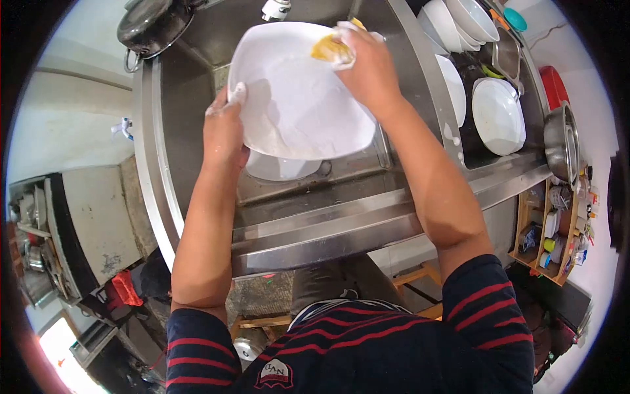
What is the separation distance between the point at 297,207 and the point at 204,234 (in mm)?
335

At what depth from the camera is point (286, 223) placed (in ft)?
1.046

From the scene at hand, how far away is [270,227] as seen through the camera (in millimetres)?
320

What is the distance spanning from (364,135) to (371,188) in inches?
11.43

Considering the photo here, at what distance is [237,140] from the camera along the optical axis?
22.7cm

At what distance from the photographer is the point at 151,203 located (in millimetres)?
286

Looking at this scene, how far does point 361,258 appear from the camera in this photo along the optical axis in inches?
29.03

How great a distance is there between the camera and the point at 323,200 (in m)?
0.557

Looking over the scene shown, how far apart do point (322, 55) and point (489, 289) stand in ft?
1.291

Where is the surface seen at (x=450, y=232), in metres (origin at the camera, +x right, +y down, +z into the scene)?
(0.192, 0.045, 0.240)

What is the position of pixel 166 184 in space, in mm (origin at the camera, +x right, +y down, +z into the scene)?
(-281, -32, 301)

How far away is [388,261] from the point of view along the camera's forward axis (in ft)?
4.552

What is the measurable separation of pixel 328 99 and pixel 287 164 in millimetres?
290

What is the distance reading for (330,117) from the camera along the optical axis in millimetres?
295

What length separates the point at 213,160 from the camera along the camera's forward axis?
222 mm

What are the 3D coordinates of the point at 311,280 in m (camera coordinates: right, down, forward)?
(-0.016, 0.252, 0.618)
